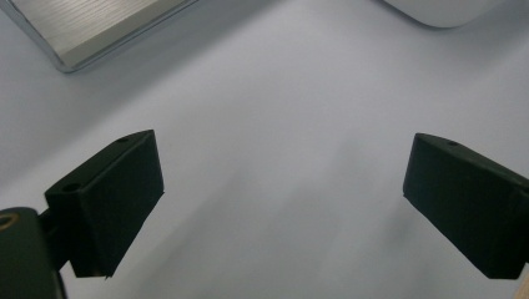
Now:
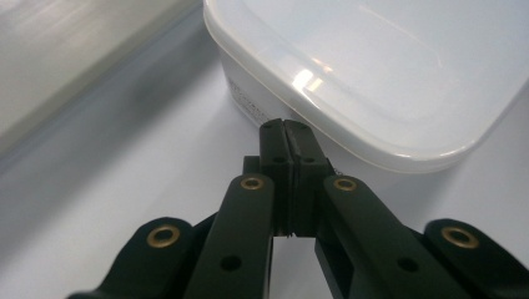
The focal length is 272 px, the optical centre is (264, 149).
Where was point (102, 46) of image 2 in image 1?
out of view
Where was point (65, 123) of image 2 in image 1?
[182, 15]
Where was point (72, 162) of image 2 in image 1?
[187, 38]
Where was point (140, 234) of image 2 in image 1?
on the gripper
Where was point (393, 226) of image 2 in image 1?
on the gripper
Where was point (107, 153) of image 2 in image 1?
[213, 34]
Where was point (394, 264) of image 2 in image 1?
on the gripper
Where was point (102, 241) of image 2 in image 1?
[208, 86]
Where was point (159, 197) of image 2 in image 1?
[252, 63]
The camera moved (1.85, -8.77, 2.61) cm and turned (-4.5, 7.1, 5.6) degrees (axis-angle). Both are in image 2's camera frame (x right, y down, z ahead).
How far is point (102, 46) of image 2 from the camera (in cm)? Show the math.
Match in image 1: out of view, so can't triangulate
Estimated depth ≈ 15.0 cm
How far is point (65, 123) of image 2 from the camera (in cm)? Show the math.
Match in image 1: (182, 15)
Lens distortion: small
Corrected for the turn = (182, 15) rotated by (4.5, -7.1, -5.6) degrees = (124, -9)
Parallax in y = -9 - 123 = -132 px
Pixels from centre = -9 - 149 = -158 px
Depth = (focal length × move down - pixels from centre × move ahead) / parallax = (272 × (-8.77) - (-158) × 2.61) / (-132) = (-2385.44 - (-412.38)) / (-132) = -1973.06 / (-132) = 14.9 cm
